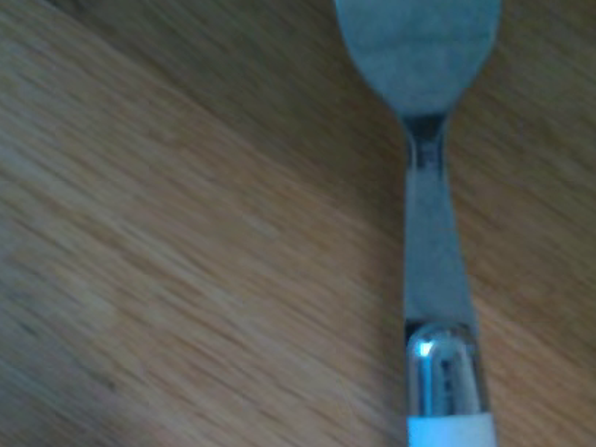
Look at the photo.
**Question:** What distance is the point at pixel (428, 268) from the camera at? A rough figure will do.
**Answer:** 137 millimeters.

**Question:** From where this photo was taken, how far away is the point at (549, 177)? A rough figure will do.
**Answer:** 151 millimeters.

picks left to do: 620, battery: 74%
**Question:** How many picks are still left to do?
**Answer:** 620 picks

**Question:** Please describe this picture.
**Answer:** A piece of metal cutlery, with its top end out of view and a white part at the bottom of the frame, lies on a brown wooden surface partly in shadow.

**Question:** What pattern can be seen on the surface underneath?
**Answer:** Streaky wood grain

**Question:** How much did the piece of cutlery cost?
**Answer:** I can't tell its price from the photo.

